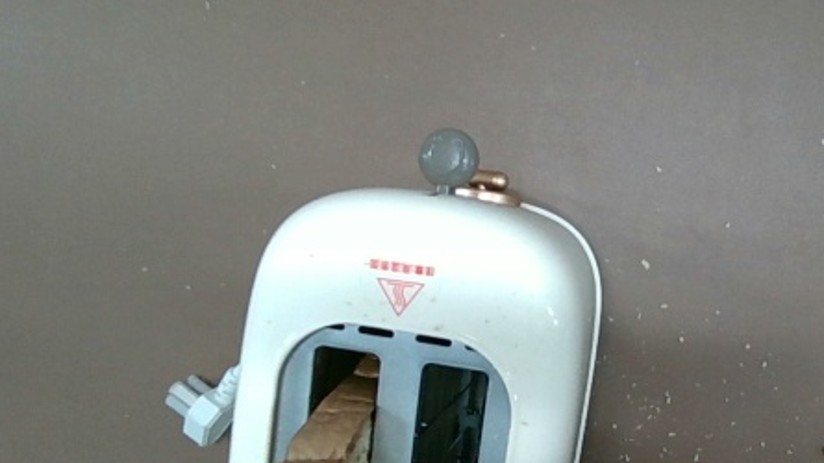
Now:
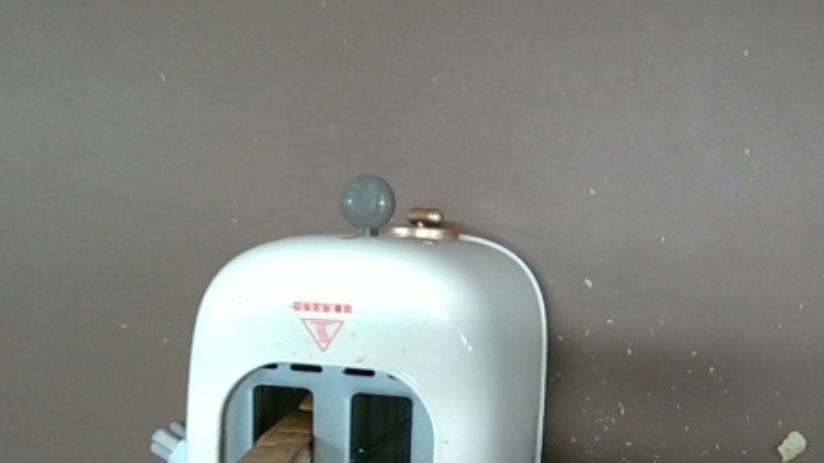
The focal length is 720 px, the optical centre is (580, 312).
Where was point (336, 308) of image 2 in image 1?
[417, 269]
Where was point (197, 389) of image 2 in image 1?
[254, 346]
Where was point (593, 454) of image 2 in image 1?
[634, 442]
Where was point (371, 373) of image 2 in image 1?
[447, 342]
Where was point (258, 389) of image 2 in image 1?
[319, 351]
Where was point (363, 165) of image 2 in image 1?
[418, 120]
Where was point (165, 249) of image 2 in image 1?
[196, 190]
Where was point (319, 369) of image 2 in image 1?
[390, 334]
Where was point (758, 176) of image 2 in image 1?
out of view
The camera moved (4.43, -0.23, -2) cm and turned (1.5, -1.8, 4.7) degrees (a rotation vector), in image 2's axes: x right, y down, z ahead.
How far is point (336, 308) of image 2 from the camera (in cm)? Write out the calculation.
Same point in image 1: (417, 269)
Lens distortion: small
Corrected for the turn = (417, 269) rotated by (-1.5, 1.8, -4.7) degrees = (439, 301)
Disparity in x = 439 - 336 = 103 px
Pixels from centre = 439 - 580 = -141 px
Depth = (focal length * move right - pixels from centre * move ahead) / disparity = (720 * 4.43 - (-141) * (-2)) / 103 = (3189.6 - 282) / 103 = 2907.6 / 103 = 28.2 cm
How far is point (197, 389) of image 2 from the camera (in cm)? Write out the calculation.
Same point in image 1: (254, 346)
Lens distortion: small
Corrected for the turn = (254, 346) rotated by (-1.5, 1.8, -4.7) degrees = (285, 390)
Disparity in x = 285 - 197 = 88 px
Pixels from centre = 285 - 580 = -295 px
Depth = (focal length * move right - pixels from centre * move ahead) / disparity = (720 * 4.43 - (-295) * (-2)) / 88 = (3189.6 - 590) / 88 = 2599.6 / 88 = 29.5 cm
